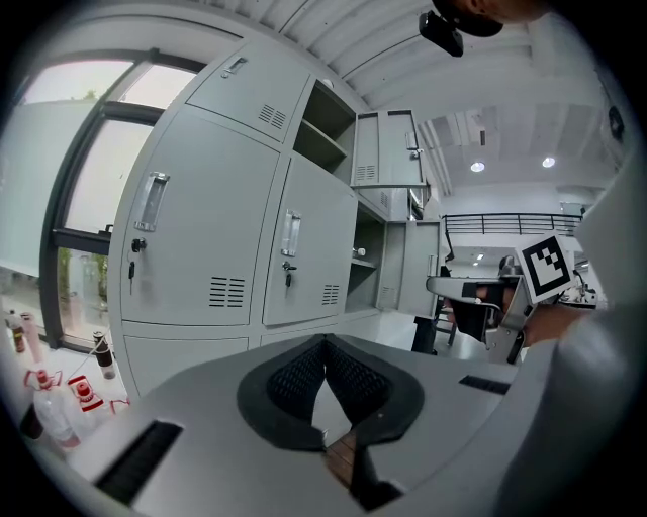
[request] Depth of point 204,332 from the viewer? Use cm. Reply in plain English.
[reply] It's 24.5 cm away.
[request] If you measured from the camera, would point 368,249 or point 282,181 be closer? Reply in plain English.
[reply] point 282,181
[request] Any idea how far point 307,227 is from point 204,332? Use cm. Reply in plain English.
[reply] Straight line: 34.1 cm.
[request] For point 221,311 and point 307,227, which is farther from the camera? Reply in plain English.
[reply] Point 307,227 is the more distant one.
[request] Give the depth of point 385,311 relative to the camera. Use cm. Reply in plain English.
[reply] Point 385,311 sits about 72.2 cm away.
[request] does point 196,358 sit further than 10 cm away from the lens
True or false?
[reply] true
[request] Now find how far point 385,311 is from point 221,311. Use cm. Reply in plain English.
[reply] Close to 71.0 cm.
